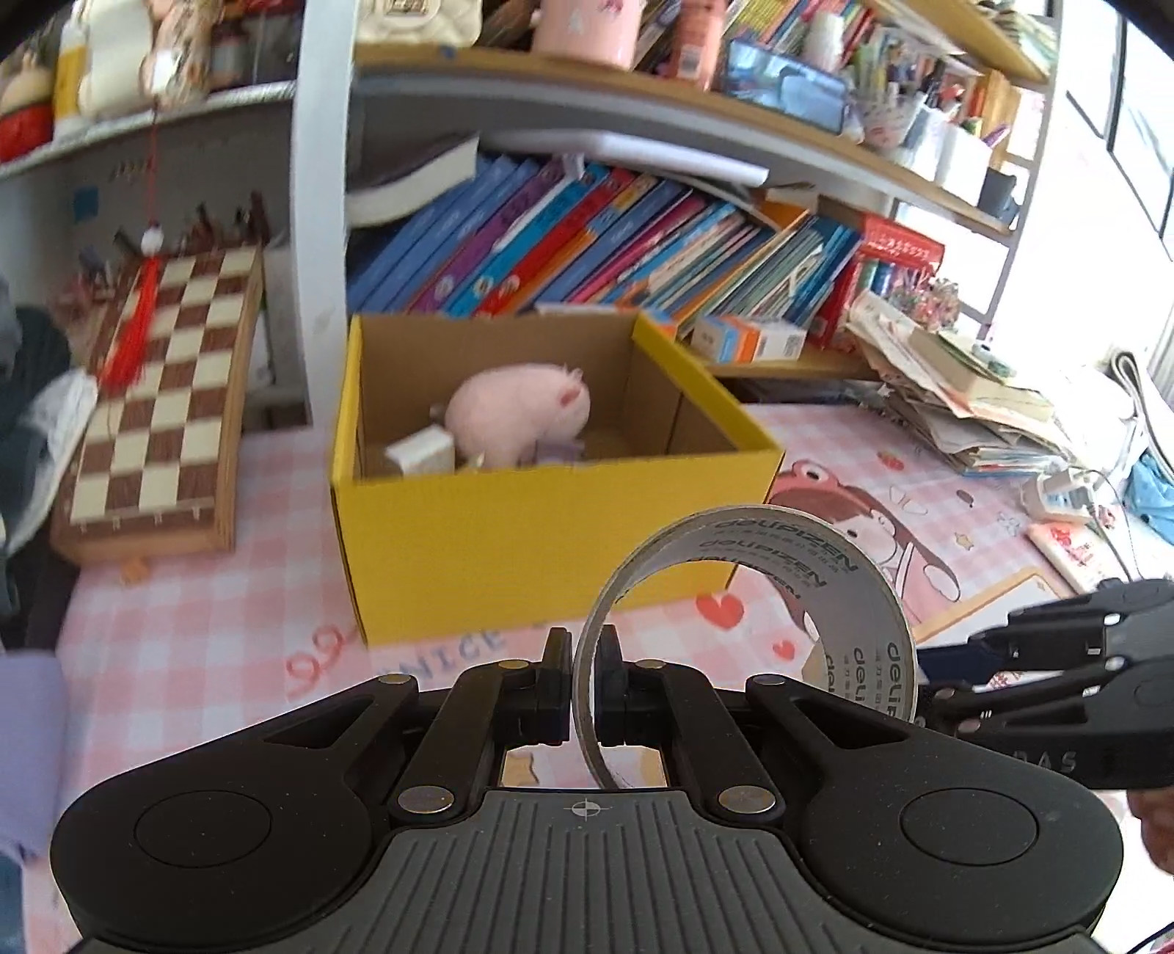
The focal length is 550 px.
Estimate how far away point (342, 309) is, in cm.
39.5
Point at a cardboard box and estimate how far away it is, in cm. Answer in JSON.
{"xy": [442, 555], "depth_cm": 25.7}
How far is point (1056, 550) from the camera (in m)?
0.473
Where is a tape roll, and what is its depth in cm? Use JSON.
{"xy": [866, 641], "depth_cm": 12.2}
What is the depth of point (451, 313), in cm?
51.6
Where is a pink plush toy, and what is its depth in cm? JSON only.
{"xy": [507, 409], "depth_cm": 38.3}
